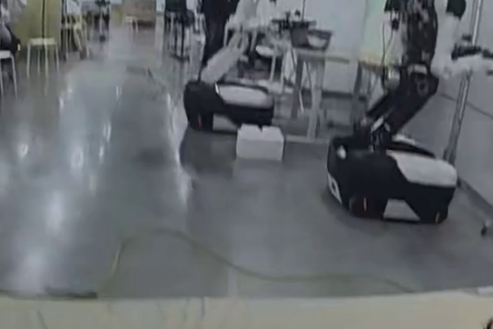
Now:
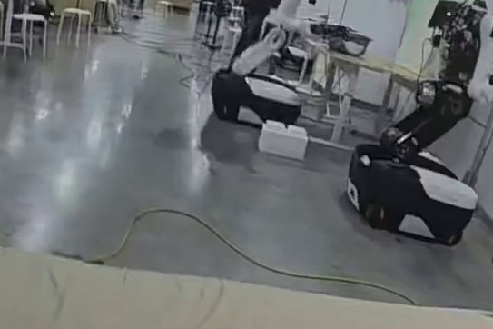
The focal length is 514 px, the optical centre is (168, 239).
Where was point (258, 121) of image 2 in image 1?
[233, 127]
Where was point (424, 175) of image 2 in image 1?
[401, 159]
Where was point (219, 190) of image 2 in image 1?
[202, 203]
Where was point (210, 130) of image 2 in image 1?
[187, 143]
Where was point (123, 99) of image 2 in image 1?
[101, 123]
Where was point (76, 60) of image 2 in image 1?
[49, 91]
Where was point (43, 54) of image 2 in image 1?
[15, 90]
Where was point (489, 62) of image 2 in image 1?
[449, 37]
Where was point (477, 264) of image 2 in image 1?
[465, 238]
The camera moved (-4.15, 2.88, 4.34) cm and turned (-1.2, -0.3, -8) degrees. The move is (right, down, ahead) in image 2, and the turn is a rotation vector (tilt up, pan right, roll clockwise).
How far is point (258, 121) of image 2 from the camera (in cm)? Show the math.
Same point in image 1: (233, 127)
Lens distortion: small
Corrected for the turn = (233, 127) rotated by (1.2, 0.3, 8) degrees = (252, 126)
Disparity in x = 252 - 258 = -6 px, too small to triangulate
Depth ≈ 376.9 cm
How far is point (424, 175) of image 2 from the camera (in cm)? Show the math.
Same point in image 1: (401, 159)
Lens distortion: too large to triangulate
Depth ≈ 242.0 cm
